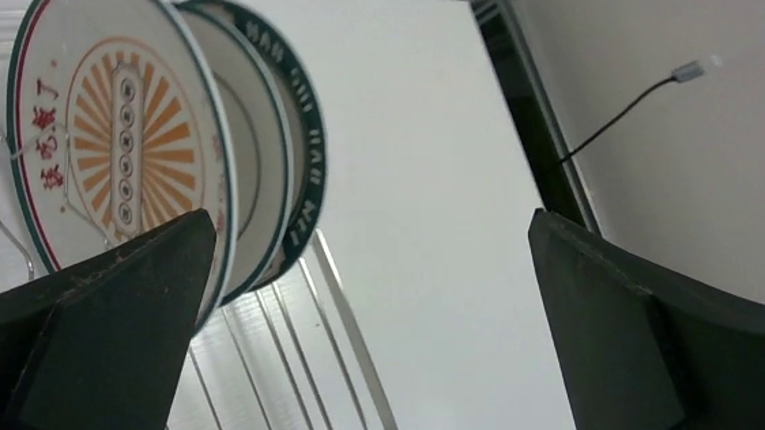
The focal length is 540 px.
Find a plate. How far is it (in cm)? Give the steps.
Location: (247, 87)
Edges: (226, 22), (264, 268)
Size in the image = √((264 - 226)² + (268 - 22)²) = 249 px
True size ≈ 13.2 cm
Distance = focal length × true size / size in the image = 540 × 13.2 / 249 = 28.6 cm
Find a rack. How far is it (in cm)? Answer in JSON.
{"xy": [283, 400], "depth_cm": 39.9}
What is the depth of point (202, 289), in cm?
14.1
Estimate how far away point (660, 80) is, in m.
0.757
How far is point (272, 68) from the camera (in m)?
0.297
